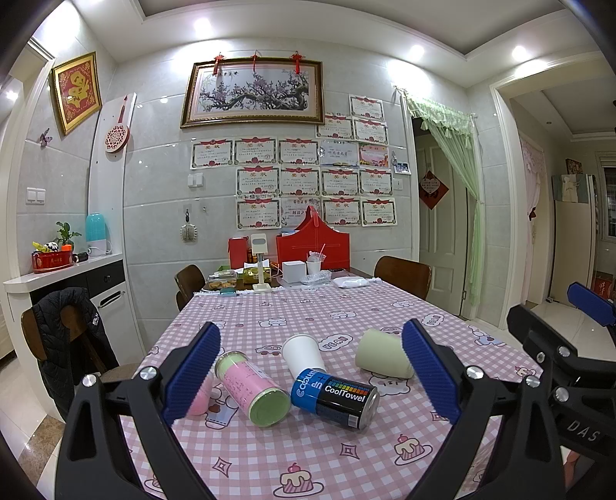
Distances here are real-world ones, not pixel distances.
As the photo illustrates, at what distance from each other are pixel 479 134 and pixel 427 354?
8.695 feet

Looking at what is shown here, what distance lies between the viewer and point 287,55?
128.5 cm

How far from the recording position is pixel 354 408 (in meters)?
0.247

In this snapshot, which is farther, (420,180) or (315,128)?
(420,180)

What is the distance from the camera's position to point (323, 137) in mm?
1452

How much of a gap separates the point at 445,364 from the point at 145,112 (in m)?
1.938

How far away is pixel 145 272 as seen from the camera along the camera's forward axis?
51.52 inches

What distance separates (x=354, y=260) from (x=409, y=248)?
47.2cm

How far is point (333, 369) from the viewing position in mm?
418

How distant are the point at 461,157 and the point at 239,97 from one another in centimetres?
188.4

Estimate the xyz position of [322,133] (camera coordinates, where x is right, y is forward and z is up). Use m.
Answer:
(0.083, 1.445, 0.832)

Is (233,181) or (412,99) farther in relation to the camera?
(412,99)

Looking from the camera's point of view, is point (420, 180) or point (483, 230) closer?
point (483, 230)

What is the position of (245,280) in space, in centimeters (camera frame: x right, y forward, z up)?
(-29.3, 105.6, -10.4)

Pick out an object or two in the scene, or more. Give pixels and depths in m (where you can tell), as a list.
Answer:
- pink cup (200, 398)
- blue-black CoolTowel can (335, 396): 0.267 m
- white paper cup (302, 355): 0.376 m
- pink-green can (252, 388): 0.275 m
- pink checked tablecloth (308, 454): 0.221 m
- black jacket (64, 338)

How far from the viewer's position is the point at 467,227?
198.6 cm

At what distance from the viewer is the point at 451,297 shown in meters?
2.197

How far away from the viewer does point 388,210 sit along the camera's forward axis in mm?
1616
